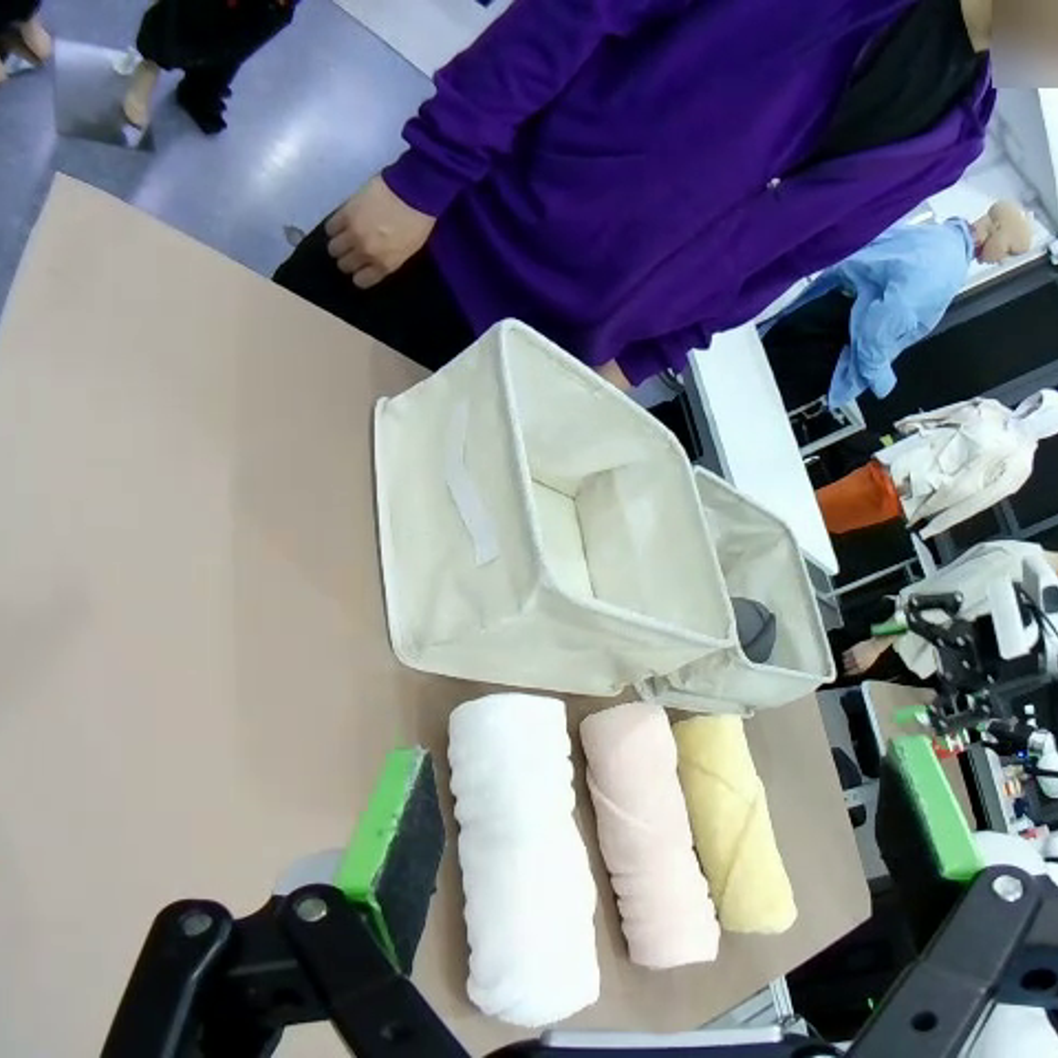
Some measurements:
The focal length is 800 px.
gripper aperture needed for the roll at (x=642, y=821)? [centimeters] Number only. 7.0
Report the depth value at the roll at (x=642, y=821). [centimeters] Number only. 59.3
